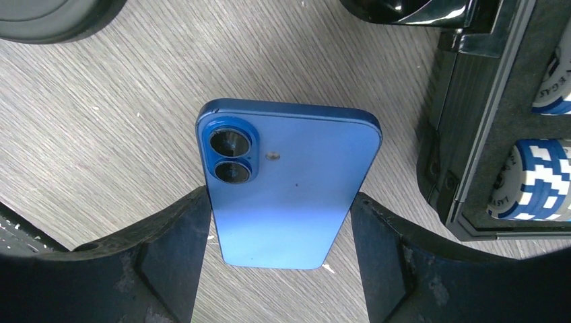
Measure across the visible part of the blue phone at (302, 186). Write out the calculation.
Real size: about 6.9 cm
Endpoints: (206, 180), (358, 191)
Size in the image = sqrt((358 - 206)^2 + (191 - 180)^2) = 152 px
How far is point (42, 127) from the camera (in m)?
0.170
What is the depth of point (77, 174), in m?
0.186
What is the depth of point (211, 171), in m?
0.123
